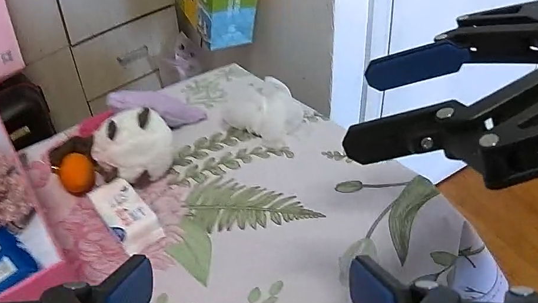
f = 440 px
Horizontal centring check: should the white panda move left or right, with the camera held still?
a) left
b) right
b)
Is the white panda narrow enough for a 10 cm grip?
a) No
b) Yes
b)
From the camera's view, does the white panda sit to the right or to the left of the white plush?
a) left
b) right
a)
